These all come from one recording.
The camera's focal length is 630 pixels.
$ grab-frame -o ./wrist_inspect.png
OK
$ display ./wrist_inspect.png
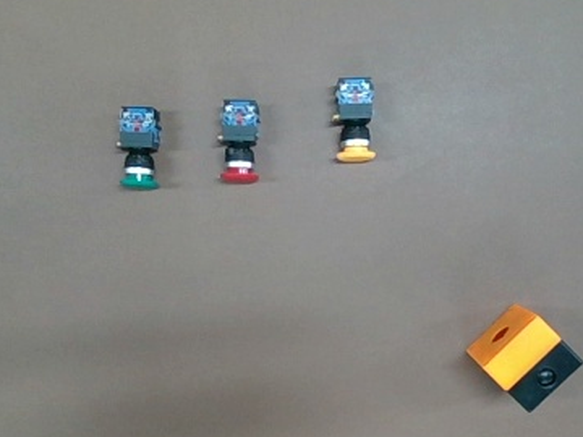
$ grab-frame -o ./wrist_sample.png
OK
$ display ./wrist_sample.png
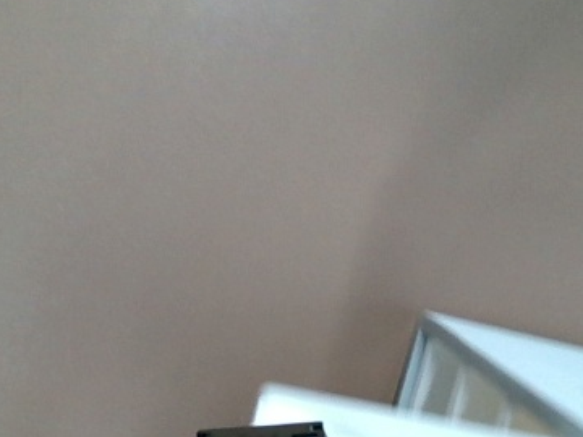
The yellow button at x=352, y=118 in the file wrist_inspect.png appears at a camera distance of 62.8 centimeters.
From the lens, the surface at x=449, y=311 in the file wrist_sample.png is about 47.4 centimeters away.
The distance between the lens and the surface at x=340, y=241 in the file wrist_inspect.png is 65.7 centimeters.
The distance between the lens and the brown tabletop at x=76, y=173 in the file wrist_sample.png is 43.7 centimeters.
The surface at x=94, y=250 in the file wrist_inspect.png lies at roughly 66.7 centimeters from the camera.
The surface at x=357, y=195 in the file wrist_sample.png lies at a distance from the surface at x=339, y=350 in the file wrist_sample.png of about 11.7 centimeters.
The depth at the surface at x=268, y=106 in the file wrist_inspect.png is 65.7 centimeters.
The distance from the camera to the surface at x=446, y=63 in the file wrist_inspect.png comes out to 64.9 centimeters.
